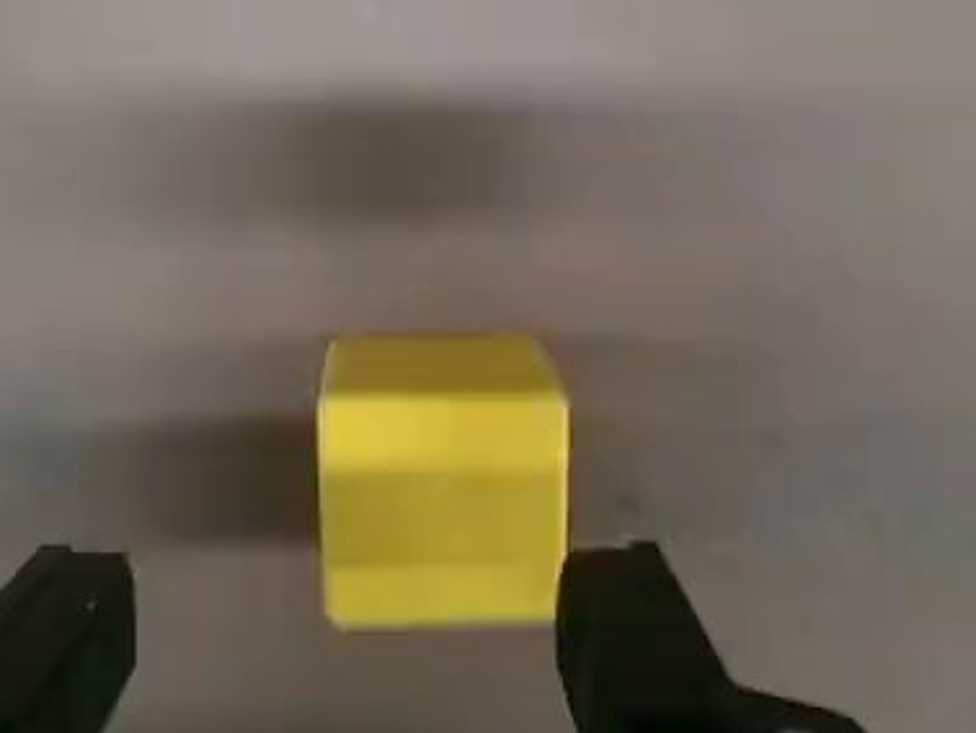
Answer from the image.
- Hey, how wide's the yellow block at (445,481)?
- Around 50 millimeters across.
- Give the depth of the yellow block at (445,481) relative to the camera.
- I'd say 198 millimeters.
